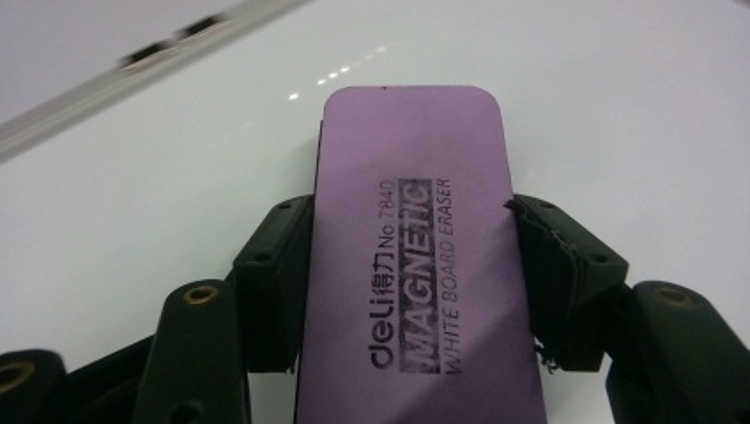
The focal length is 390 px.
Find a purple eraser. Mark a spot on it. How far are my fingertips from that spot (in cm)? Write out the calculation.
Where the fingertips would meet: at (407, 237), depth ≈ 11.4 cm
Purple eraser: at (418, 348), depth ≈ 7.5 cm
Forward = object depth − fingertip depth = 7.5 − 11.4 = -3.9 cm
Right of the fingertips ≈ -0.1 cm
Down from the fingertips ≈ 1.9 cm
Total distance = √(forward² + right² + down²) = √((-3.9)² + (-0.1)² + 1.9²) = 4.3 cm
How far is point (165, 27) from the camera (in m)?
0.183
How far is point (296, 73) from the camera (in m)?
0.155
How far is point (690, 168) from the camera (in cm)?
13.0
